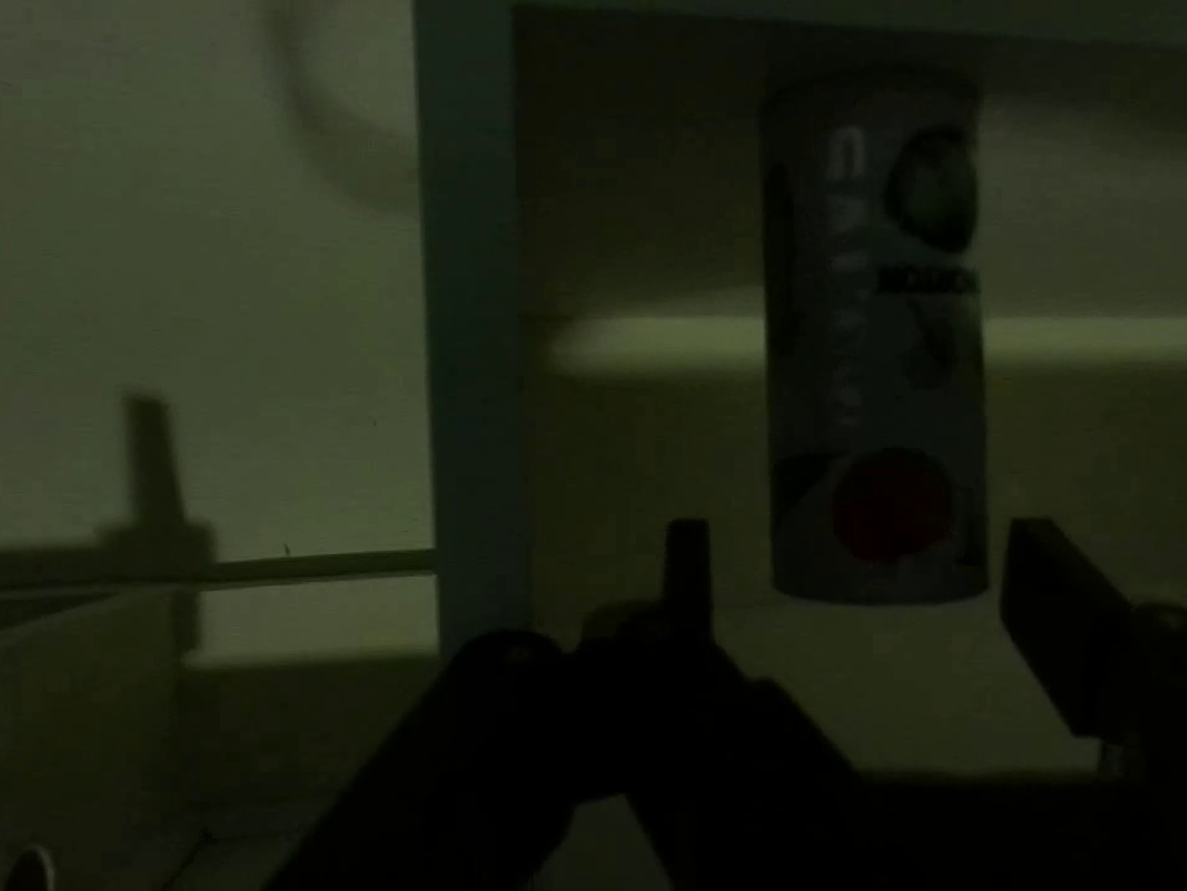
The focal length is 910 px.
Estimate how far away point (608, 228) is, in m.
0.270
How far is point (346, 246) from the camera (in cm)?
49.9
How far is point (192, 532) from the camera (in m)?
0.491
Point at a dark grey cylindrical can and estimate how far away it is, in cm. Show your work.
Position in the image: (868, 134)
Edge pixels: (868, 74), (881, 603)
Span in the image = √((881 − 868)² + (603 − 74)²) = 529 px
Actual span ≈ 8.9 cm
Distance = focal length × actual span / span in the image = 910 × 8.9 / 529 = 15.3 cm
